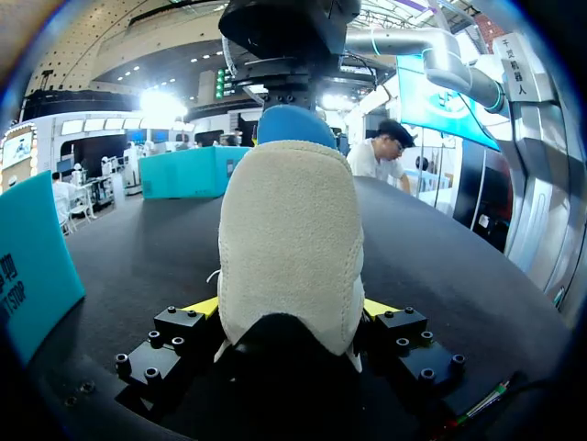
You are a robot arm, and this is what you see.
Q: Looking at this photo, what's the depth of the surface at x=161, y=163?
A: about 461 mm
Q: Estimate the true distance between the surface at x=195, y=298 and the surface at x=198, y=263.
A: about 61 mm
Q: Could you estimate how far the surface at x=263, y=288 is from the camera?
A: about 65 mm
